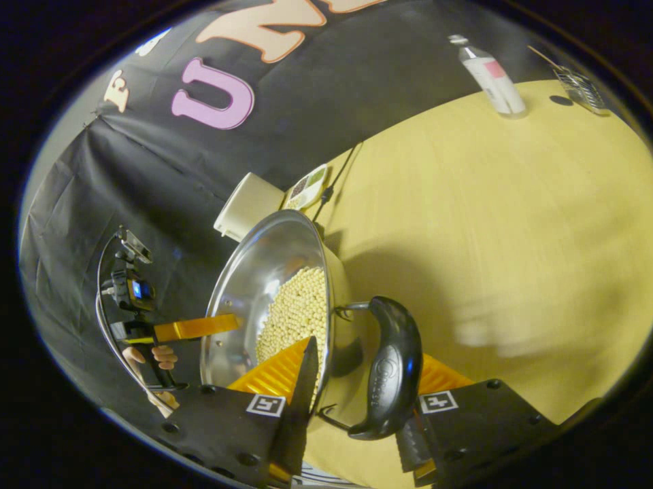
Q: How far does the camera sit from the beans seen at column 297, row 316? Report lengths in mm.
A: 218 millimeters.
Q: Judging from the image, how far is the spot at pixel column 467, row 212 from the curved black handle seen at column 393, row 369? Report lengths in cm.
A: 20.7 centimeters.
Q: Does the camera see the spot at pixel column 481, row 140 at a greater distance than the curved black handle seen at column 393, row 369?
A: Yes.
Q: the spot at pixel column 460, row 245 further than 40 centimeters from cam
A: No.
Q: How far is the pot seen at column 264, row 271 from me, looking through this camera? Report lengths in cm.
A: 28.5 centimeters.
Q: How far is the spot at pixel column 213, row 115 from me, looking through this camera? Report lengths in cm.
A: 47.7 centimeters.
